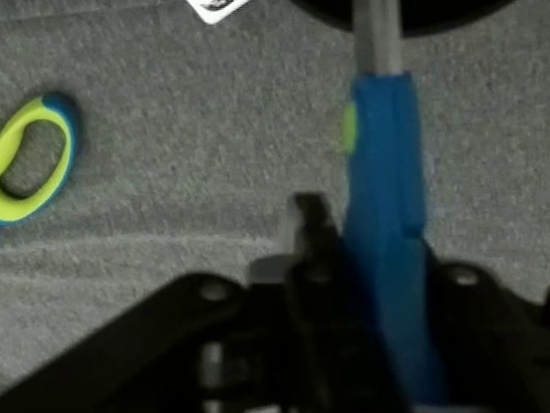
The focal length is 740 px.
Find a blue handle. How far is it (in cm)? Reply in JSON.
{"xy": [383, 231], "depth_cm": 13.5}
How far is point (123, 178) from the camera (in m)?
0.383
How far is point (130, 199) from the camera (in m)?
0.391
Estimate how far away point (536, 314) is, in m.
0.123
